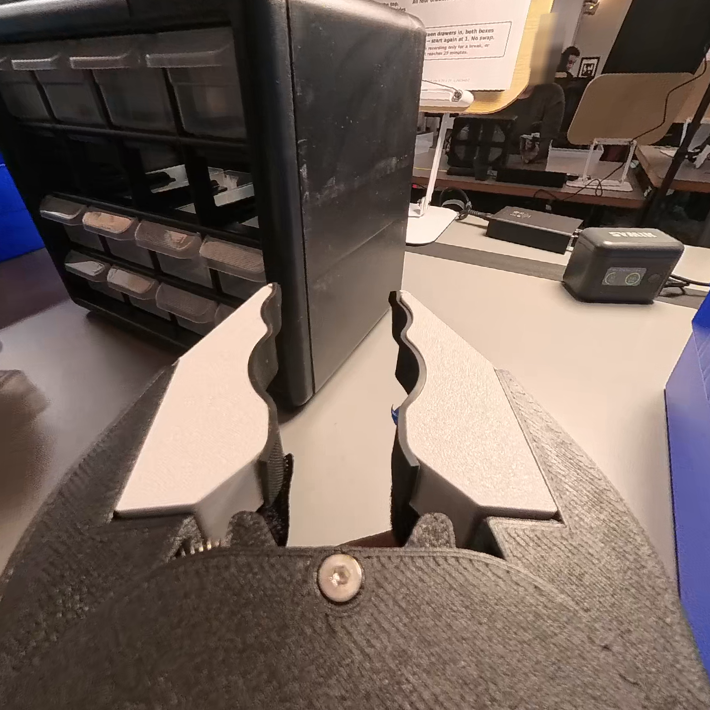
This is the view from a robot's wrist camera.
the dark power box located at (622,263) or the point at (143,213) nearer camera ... the point at (143,213)
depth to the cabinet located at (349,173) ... 19.1 centimetres
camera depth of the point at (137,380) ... 26.4 centimetres
